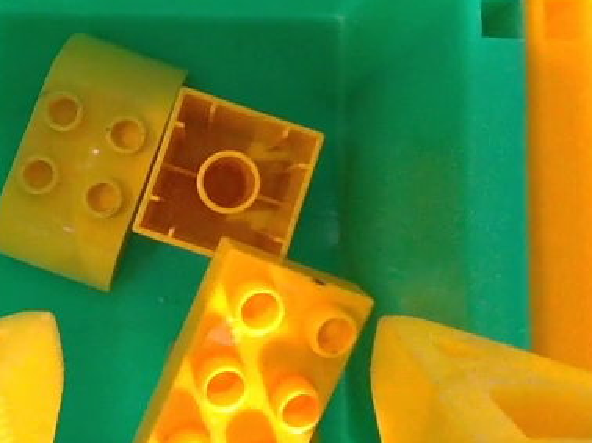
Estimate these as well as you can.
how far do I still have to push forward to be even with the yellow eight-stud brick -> 0.010 metres.
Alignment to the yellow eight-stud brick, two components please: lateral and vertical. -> 0.005 metres to the right and 0.028 metres down.
